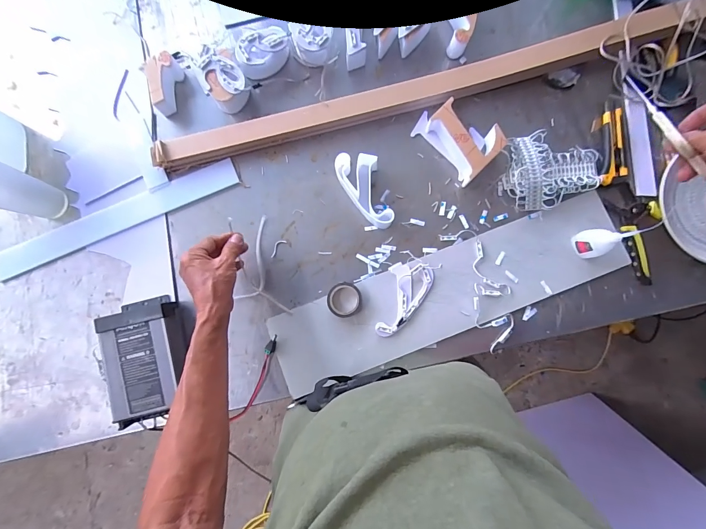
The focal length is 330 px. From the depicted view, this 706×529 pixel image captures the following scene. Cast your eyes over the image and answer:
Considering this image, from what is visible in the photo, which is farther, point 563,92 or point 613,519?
point 613,519

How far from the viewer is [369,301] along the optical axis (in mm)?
555

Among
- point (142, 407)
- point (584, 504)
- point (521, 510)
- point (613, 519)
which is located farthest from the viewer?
point (613, 519)

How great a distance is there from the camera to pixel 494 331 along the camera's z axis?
0.55 metres

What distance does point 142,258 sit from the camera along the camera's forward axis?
1.886ft

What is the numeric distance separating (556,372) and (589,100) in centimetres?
104.2

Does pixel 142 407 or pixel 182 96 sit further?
pixel 182 96

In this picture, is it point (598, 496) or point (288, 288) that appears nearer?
point (288, 288)

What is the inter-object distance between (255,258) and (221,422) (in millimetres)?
268

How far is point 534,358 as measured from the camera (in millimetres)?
1260

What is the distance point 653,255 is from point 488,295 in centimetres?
27.9

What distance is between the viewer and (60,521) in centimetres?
122.5

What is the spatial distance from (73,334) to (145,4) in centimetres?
63.5

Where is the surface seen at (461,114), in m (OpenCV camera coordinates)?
(0.195, -0.271, 0.595)

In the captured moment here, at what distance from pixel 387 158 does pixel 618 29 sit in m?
0.43

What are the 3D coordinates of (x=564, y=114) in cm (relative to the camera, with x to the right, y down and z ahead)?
(37.8, -26.9, 59.0)

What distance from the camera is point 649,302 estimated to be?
0.56 m

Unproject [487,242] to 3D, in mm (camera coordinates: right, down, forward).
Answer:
(230, -37, 562)

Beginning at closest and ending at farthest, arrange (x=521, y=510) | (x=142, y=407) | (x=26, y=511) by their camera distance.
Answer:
(x=521, y=510) < (x=142, y=407) < (x=26, y=511)

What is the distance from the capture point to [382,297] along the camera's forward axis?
557 millimetres

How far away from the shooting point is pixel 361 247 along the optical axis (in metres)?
0.57

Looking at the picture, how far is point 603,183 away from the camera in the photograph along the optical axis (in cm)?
55.4

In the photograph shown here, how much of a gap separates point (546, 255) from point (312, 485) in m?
0.50
